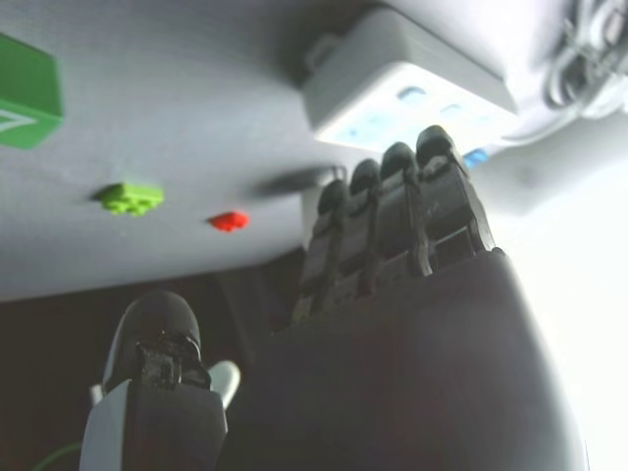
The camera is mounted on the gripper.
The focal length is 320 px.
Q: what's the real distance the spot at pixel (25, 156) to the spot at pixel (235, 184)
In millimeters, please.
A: Around 158 millimeters
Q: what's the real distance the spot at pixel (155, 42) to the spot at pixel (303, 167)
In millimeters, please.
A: Around 190 millimeters
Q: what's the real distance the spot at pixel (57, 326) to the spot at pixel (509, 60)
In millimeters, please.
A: Around 753 millimeters
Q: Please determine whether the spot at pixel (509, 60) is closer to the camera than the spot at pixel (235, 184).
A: Yes
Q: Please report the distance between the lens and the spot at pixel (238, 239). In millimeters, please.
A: Around 549 millimeters
